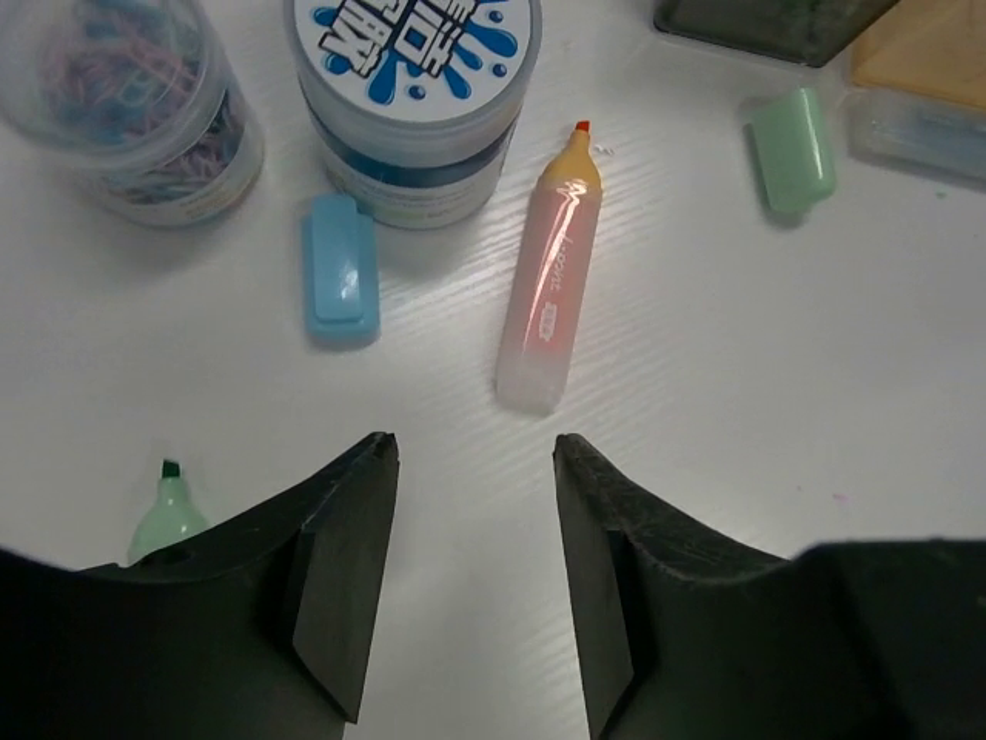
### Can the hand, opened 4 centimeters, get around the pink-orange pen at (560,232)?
yes

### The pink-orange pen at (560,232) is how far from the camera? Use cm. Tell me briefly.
20.4 centimeters.

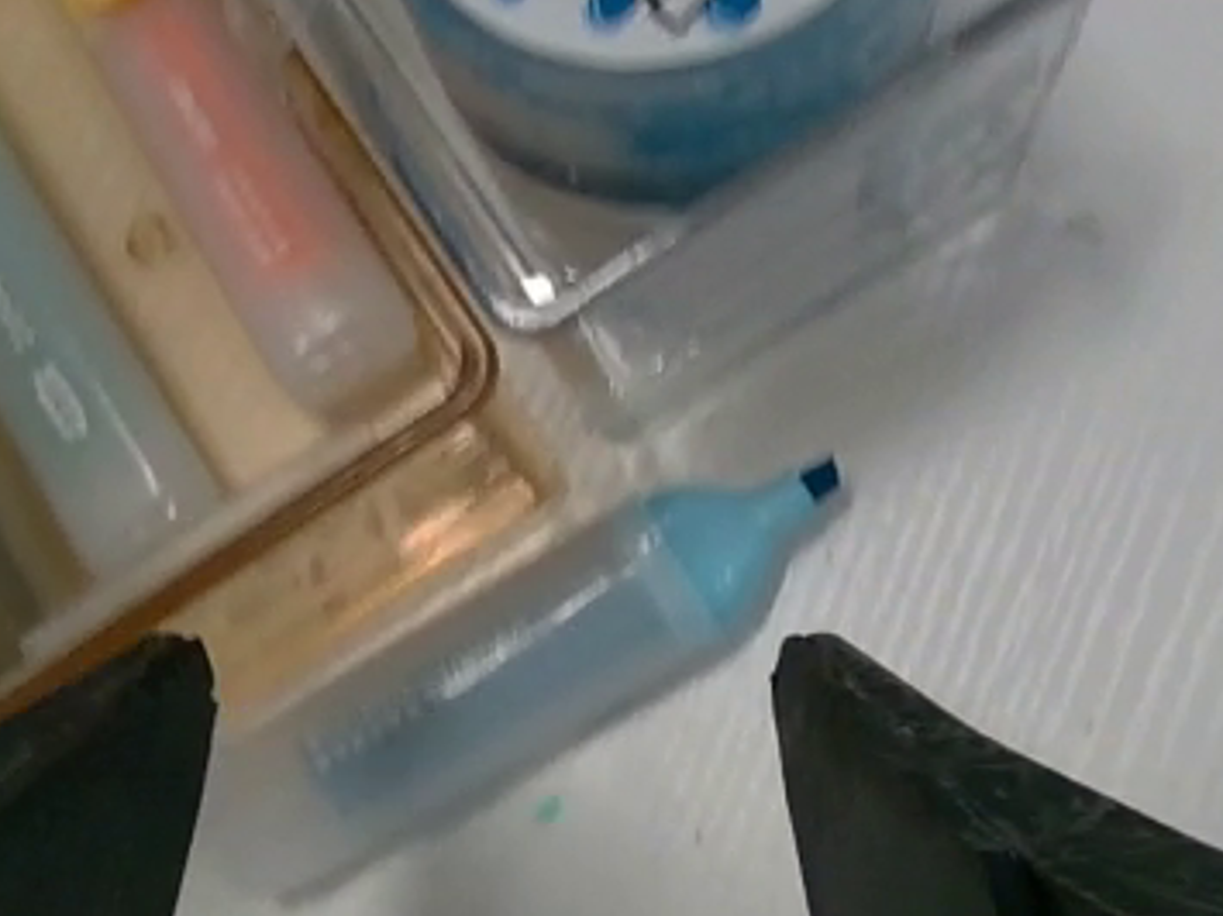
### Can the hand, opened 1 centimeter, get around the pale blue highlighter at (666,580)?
no

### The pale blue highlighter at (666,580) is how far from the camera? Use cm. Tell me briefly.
19.0 centimeters.

